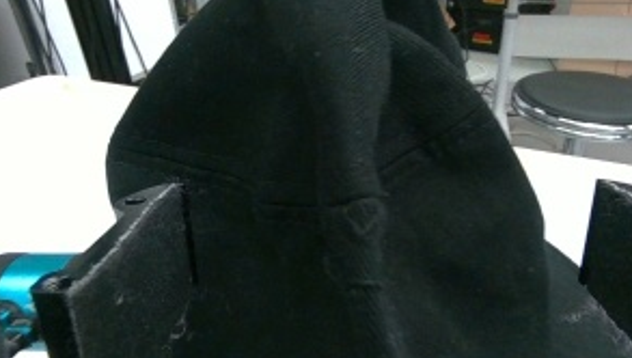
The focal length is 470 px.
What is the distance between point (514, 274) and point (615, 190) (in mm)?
53

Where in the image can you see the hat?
(335, 175)

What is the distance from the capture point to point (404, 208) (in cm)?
12.5

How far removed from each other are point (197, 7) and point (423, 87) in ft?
10.400

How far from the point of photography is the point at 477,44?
8.402 ft

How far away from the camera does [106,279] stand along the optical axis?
68 mm

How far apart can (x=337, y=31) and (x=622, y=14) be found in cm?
240.6

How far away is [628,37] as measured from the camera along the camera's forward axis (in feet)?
5.145

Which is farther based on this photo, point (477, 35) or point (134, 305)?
point (477, 35)

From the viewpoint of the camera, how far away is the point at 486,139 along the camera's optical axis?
0.132 m

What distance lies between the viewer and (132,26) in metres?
2.222

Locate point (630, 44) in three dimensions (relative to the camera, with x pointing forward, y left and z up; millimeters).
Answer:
(1576, -1098, 470)

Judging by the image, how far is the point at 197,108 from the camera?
12.7 centimetres

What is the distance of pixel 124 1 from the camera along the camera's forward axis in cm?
215.6

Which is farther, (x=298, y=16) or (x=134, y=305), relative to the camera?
(x=298, y=16)

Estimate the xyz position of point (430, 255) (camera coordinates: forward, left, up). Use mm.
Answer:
(125, -31, -21)

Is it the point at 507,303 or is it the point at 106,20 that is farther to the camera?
the point at 106,20

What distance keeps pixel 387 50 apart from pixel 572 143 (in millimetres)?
1130
